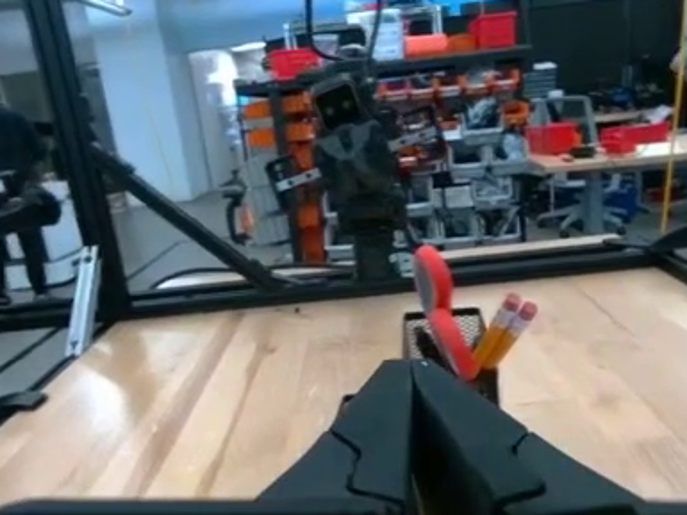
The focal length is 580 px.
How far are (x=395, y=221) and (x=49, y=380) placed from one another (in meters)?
0.437

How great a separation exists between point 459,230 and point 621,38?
2219mm

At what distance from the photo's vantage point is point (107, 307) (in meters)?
0.752

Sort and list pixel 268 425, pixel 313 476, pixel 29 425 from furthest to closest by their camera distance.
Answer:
1. pixel 29 425
2. pixel 268 425
3. pixel 313 476

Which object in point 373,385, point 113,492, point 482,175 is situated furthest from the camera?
point 482,175

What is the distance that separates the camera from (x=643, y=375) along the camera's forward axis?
474mm

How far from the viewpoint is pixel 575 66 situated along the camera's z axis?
11.746 ft

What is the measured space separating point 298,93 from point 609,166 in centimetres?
121.4

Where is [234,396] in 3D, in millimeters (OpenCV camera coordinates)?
(-100, 128, 525)

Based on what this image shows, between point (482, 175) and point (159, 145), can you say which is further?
point (159, 145)

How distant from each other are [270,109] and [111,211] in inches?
68.42

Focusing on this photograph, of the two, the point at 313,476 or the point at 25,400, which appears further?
the point at 25,400

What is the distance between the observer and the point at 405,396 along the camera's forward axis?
0.085m

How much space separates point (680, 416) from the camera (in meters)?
0.409

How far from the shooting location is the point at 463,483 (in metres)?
0.067

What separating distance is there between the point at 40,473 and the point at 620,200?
8.601ft

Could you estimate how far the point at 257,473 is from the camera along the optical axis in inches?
16.07

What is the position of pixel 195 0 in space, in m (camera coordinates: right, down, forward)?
(-1.143, -1.979, 4.537)

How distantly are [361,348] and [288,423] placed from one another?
148 mm

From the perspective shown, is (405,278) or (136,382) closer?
(136,382)

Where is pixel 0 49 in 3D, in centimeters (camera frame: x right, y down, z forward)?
(-245.3, -149.1, 419.2)

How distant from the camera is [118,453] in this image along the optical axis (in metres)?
0.454

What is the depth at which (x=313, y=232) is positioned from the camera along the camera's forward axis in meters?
2.372
